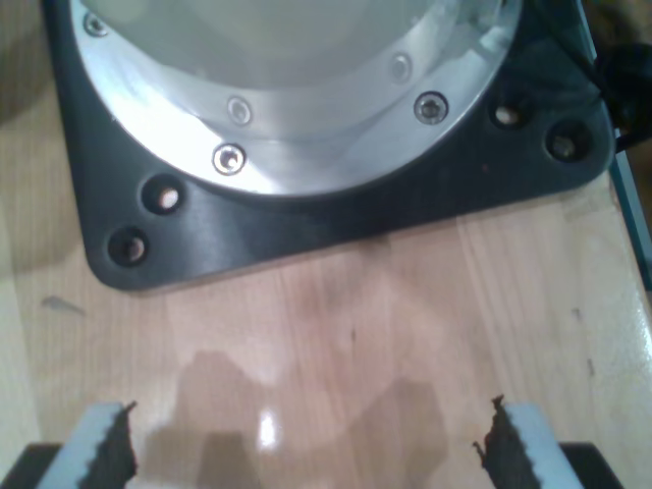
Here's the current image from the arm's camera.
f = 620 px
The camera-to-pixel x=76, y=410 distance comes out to 17.3 cm.
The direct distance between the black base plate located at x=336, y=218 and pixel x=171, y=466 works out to 8.0 cm.
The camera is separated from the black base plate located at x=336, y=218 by 16.7 cm.
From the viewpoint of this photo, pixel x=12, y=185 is 18.2 cm away.
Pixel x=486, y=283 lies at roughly 16.6 cm from the camera.
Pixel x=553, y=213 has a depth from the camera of 16.7 cm.
